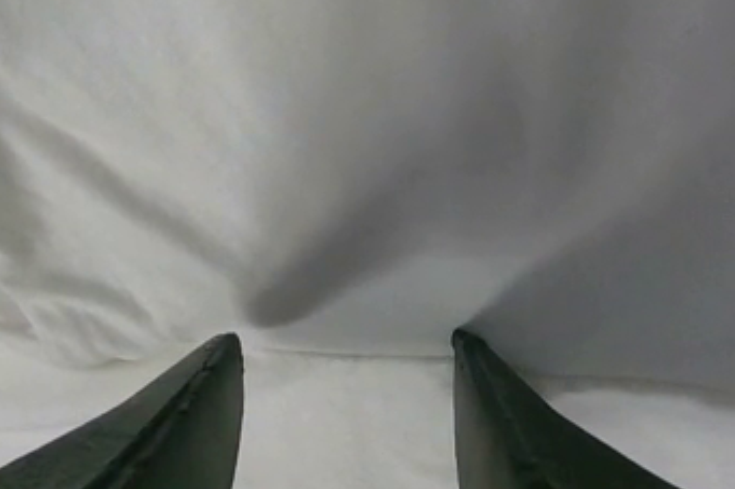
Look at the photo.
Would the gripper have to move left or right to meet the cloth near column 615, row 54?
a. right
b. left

a

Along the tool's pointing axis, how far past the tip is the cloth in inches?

0.5 inches

